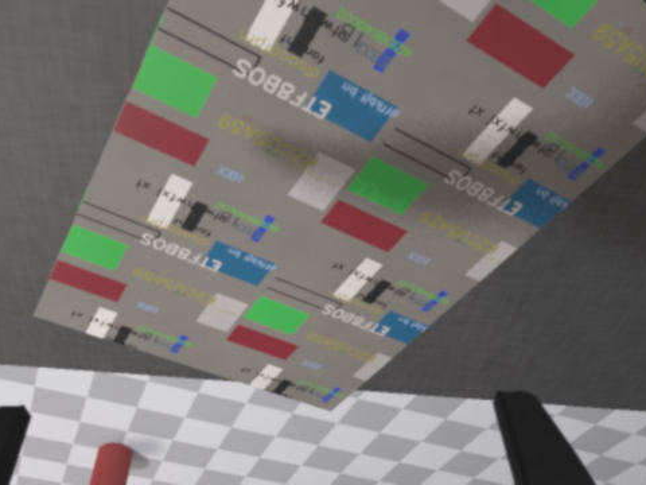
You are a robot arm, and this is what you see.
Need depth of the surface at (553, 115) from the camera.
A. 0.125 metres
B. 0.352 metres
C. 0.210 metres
C.

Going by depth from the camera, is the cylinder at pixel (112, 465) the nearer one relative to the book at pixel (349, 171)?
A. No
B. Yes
A.

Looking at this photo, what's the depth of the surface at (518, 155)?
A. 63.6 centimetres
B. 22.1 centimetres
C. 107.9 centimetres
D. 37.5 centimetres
B.

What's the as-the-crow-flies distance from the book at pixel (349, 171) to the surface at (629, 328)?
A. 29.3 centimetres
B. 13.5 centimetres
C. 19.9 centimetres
C.

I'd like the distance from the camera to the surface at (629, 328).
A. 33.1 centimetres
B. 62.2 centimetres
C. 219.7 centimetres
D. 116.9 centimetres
A.

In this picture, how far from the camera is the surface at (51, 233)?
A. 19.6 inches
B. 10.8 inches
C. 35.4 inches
B.

